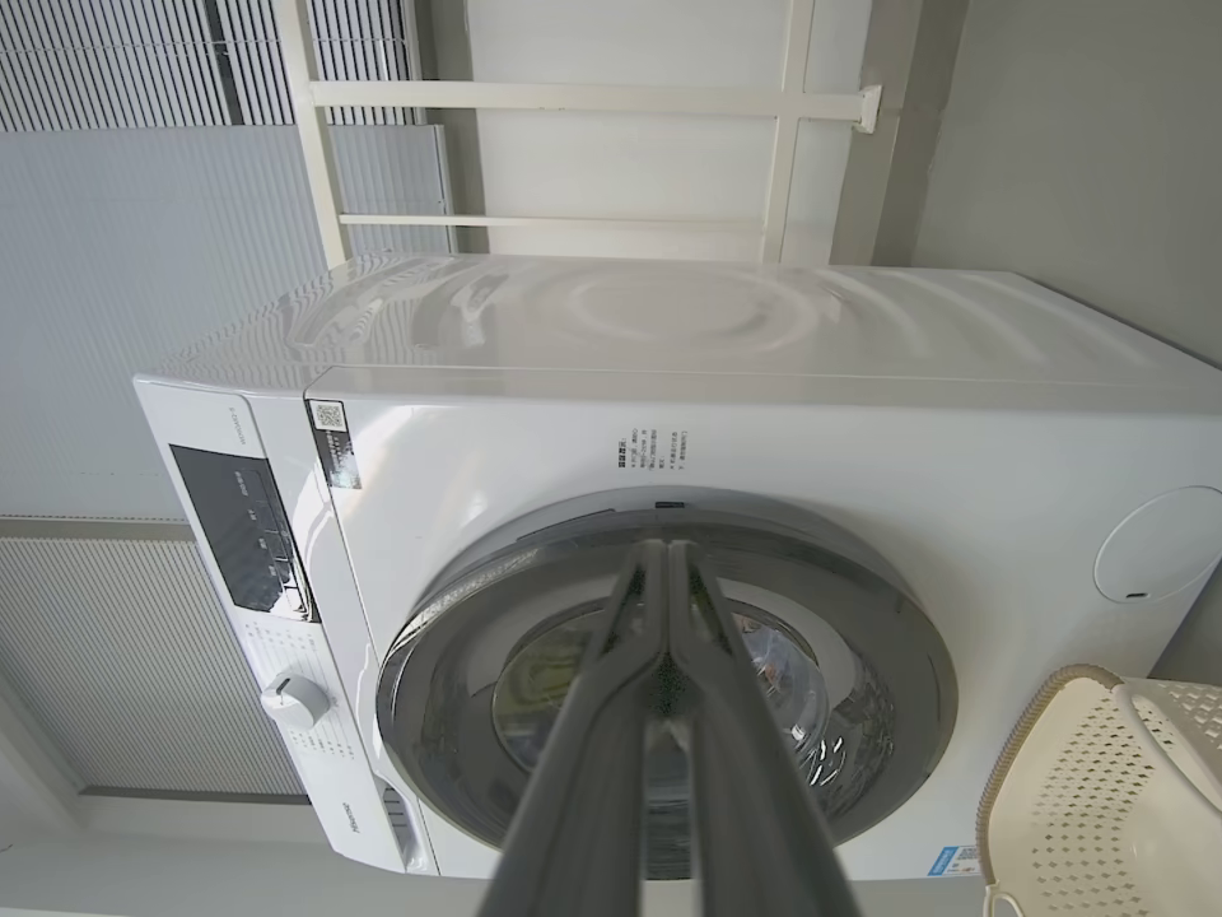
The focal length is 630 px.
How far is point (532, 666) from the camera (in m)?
0.489
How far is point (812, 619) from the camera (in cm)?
48.2
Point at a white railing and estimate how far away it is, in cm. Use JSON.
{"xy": [787, 103], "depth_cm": 100.8}
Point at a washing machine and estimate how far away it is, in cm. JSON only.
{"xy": [957, 473], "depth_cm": 43.3}
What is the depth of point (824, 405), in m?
0.421
